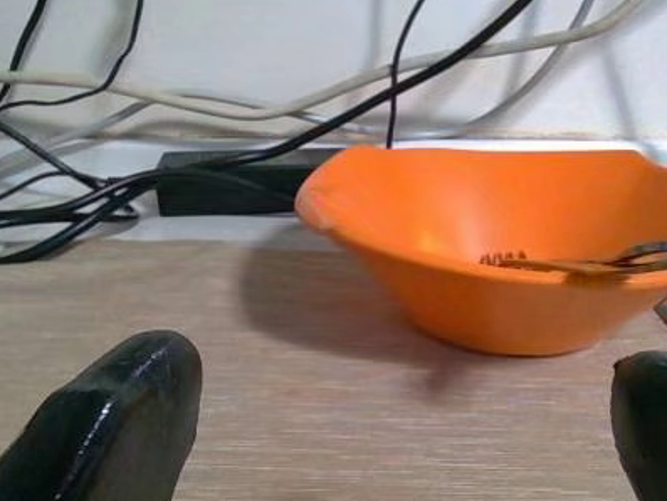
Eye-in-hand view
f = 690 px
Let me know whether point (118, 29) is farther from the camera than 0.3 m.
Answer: yes
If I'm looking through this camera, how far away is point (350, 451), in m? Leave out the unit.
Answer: 0.212
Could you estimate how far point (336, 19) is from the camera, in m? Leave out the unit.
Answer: 0.481
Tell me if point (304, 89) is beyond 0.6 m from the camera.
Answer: no
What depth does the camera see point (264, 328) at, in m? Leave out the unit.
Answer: 0.296
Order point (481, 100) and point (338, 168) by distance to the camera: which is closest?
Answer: point (338, 168)
